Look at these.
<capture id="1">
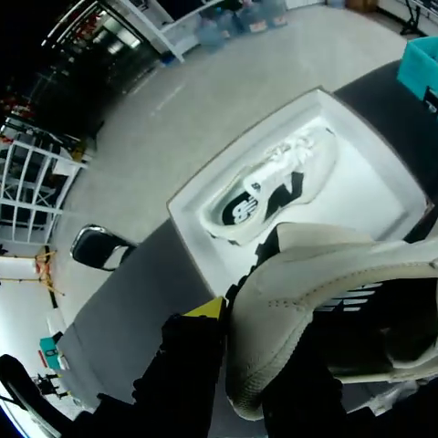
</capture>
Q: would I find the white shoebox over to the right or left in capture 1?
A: right
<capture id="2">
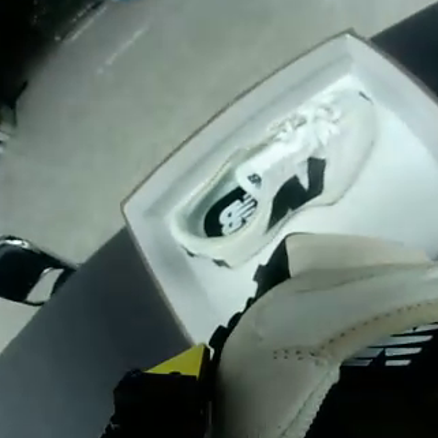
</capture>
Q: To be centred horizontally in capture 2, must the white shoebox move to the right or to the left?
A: left
